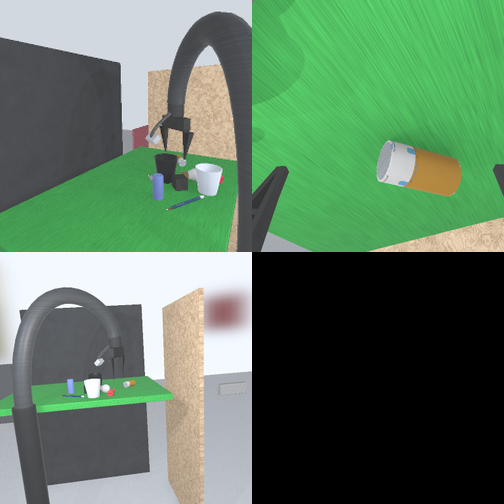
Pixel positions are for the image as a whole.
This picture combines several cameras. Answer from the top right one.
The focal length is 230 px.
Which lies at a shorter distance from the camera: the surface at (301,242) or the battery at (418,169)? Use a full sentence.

Of the surface at (301,242) and the battery at (418,169), the lower depth value goes to the battery at (418,169).

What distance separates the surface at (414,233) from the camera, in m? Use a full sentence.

From where the picture was taken, the surface at (414,233) is about 0.311 meters away.

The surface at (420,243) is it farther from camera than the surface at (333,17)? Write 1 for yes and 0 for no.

1

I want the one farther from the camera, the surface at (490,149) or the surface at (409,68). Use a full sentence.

Ranking the surface at (490,149) and the surface at (409,68) by depth, the farther comes out as the surface at (490,149).

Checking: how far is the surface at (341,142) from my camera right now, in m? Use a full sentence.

The camera is separated from the surface at (341,142) by 0.192 meters.

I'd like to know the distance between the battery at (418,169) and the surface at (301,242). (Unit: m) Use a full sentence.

Measured in 3D, the distance from the battery at (418,169) to the surface at (301,242) is 0.246 meters.

